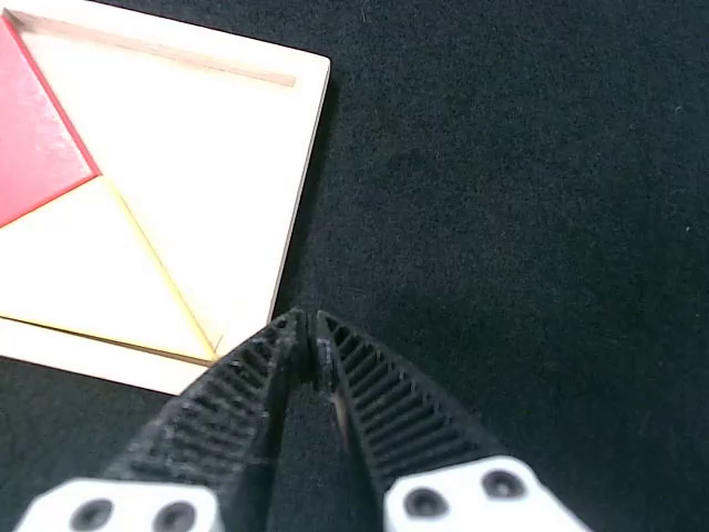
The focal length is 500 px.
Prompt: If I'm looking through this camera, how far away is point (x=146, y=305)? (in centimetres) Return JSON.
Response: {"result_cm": 16.0}

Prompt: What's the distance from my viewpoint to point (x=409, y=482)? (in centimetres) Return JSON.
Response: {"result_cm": 7.8}

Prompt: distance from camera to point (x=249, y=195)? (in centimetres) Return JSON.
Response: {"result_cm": 17.1}

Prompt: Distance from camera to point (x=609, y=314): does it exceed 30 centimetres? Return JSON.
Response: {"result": false}

